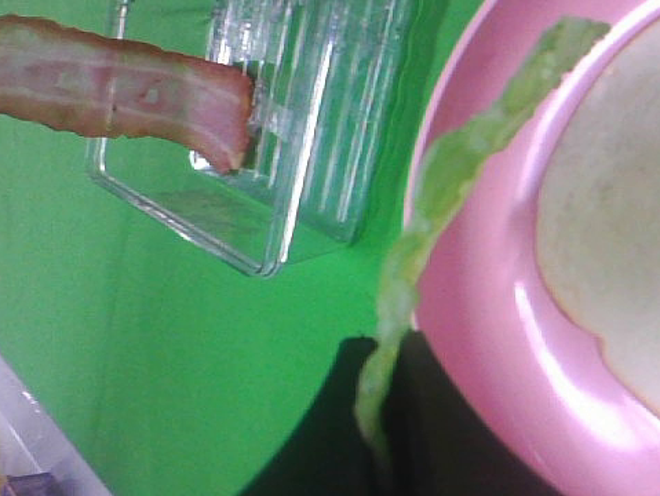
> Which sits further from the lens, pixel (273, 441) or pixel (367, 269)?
pixel (273, 441)
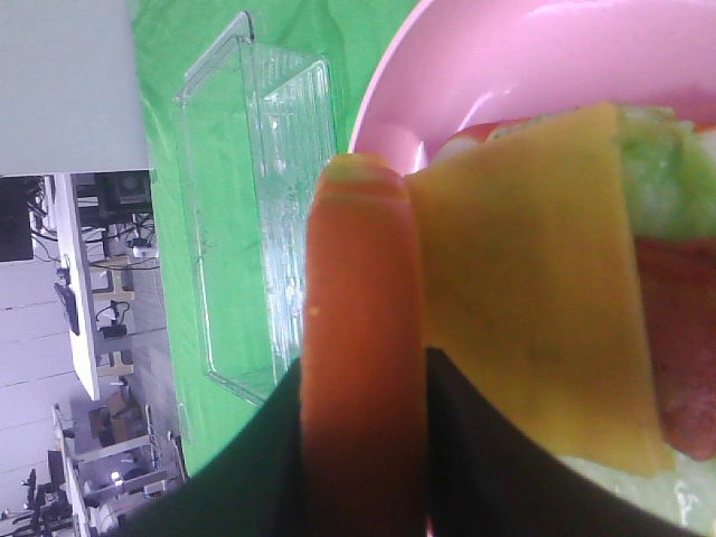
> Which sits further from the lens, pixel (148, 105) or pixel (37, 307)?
pixel (37, 307)
